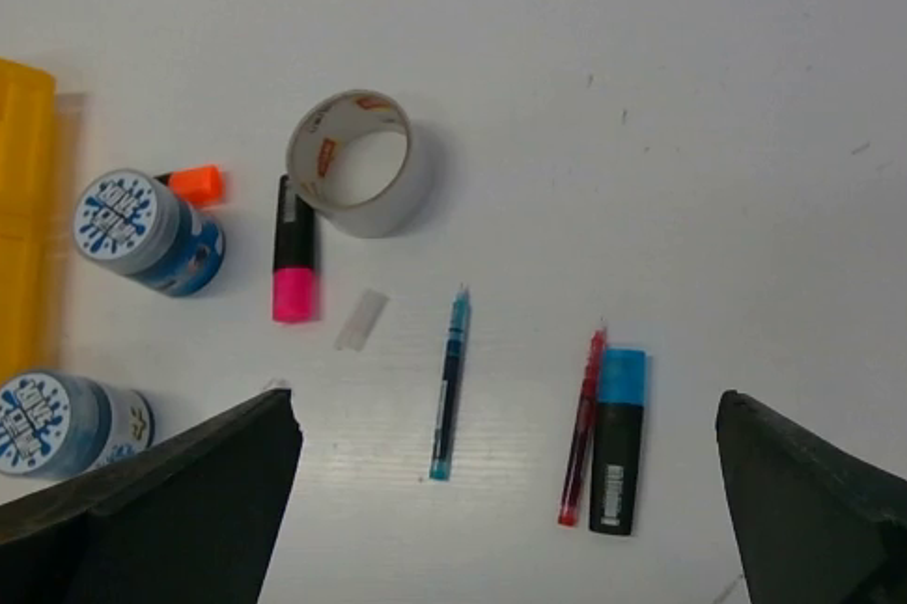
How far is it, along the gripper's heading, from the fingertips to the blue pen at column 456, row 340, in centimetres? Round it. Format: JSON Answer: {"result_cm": 20}
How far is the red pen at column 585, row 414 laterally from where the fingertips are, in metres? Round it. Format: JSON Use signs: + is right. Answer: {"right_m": 0.03}
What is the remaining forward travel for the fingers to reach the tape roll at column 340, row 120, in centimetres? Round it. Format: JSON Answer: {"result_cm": 33}
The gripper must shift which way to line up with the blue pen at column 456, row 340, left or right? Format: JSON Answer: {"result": "left"}
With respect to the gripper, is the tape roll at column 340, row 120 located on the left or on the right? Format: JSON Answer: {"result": "left"}
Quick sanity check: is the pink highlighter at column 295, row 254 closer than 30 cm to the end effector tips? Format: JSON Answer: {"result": false}
